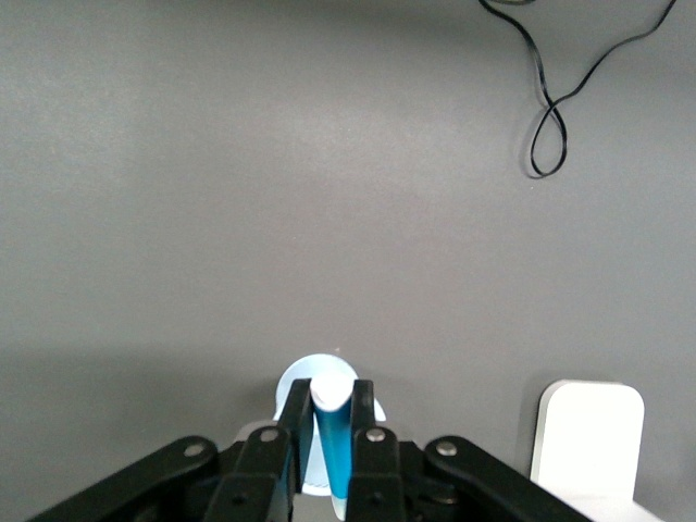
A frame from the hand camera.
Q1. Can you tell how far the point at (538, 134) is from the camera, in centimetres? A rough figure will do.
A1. 44 centimetres

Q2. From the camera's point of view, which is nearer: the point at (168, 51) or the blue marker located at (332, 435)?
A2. The blue marker located at (332, 435)

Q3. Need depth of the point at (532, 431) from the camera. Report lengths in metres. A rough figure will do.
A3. 0.46 metres

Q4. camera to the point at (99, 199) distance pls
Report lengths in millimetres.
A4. 371 millimetres

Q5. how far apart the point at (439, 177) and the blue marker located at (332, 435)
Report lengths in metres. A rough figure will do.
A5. 0.32 metres

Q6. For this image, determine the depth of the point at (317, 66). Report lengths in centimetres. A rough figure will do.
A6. 40 centimetres

